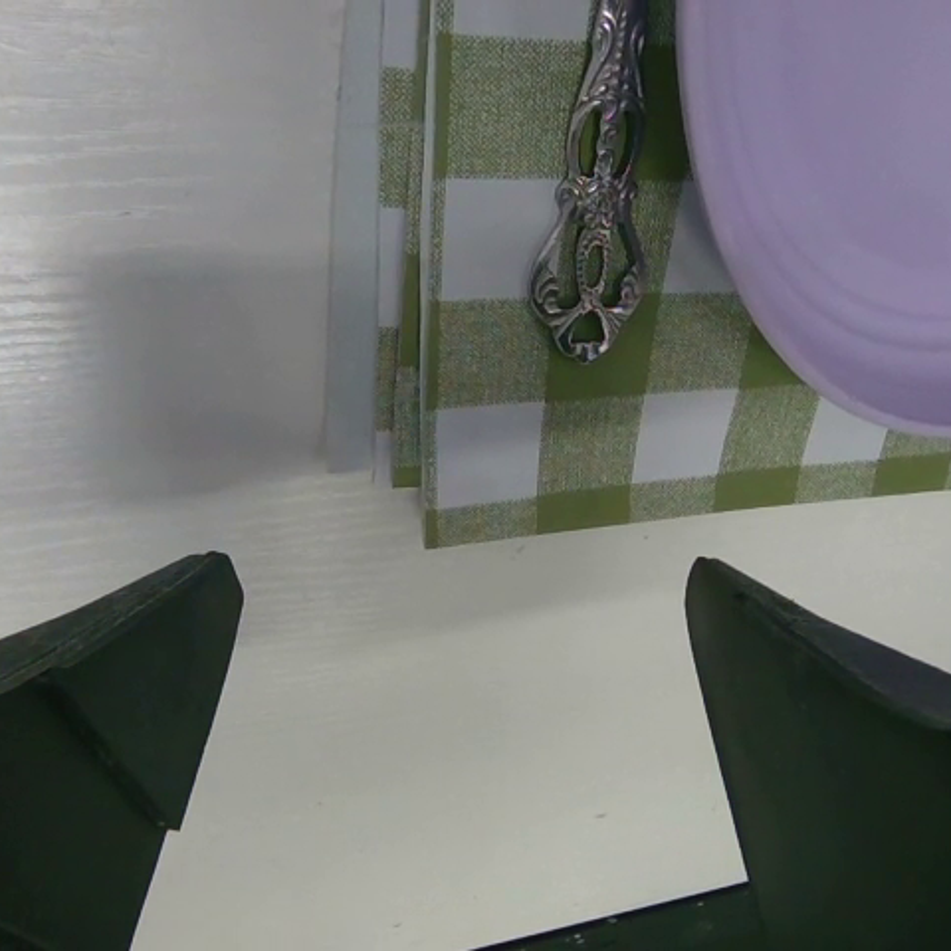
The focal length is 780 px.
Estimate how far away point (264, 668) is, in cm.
19.9
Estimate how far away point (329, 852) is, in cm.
24.6
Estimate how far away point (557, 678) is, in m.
0.23
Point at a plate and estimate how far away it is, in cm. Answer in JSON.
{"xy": [902, 157], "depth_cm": 16.2}
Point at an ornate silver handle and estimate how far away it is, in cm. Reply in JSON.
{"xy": [599, 189], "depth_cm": 15.2}
